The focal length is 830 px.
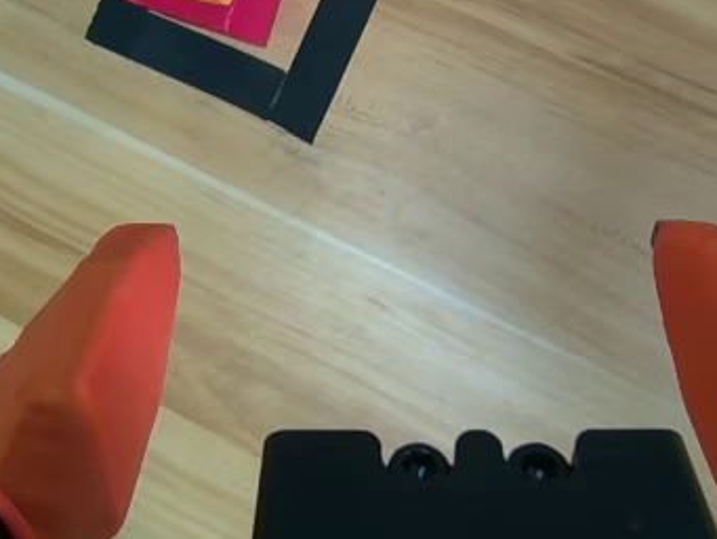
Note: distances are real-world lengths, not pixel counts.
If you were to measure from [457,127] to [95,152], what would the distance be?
5.65 inches

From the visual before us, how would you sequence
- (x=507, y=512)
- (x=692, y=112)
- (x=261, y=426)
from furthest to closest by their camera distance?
(x=261, y=426), (x=692, y=112), (x=507, y=512)

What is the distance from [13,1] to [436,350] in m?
0.22

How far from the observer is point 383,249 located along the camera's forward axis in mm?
305

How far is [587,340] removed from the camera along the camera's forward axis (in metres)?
0.29

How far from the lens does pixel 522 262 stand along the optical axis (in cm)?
29.5

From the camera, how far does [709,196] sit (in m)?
0.28

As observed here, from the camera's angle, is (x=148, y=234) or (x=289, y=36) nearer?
(x=148, y=234)

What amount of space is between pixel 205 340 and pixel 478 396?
10.7cm

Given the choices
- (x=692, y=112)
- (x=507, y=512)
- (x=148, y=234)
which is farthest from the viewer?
(x=692, y=112)

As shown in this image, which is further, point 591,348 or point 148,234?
point 591,348

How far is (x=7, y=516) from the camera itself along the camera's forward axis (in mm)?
90

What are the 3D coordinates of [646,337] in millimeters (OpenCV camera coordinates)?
(101, 24, 288)

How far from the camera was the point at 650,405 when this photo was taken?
291mm

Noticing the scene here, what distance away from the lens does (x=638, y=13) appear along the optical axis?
274mm

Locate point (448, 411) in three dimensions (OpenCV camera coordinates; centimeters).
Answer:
(3.4, 5.2, 30.8)

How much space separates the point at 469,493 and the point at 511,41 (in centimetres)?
23.4

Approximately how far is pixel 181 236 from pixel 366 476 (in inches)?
9.98

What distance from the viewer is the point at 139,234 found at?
0.13 meters

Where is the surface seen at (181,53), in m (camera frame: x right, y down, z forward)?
(-0.068, -0.083, 0.313)

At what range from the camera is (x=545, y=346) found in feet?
0.97

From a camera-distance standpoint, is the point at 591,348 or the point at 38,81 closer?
the point at 591,348

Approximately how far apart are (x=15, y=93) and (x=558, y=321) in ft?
0.76
